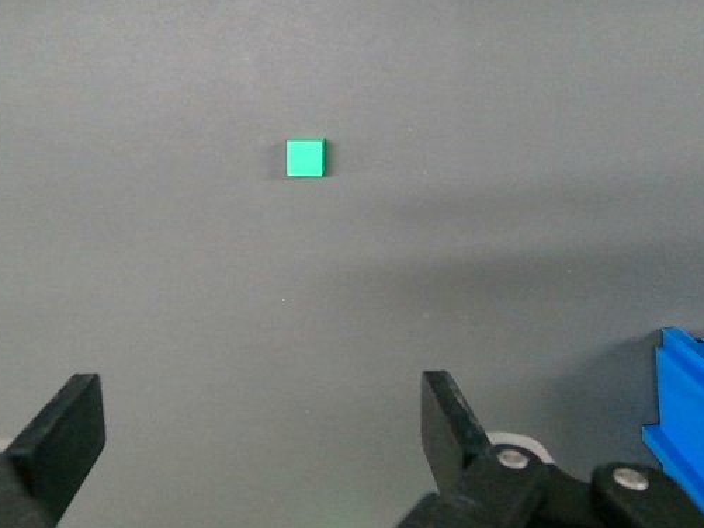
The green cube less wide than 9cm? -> Yes.
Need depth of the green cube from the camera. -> Roughly 54.9cm.
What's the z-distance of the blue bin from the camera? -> Roughly 50.8cm.
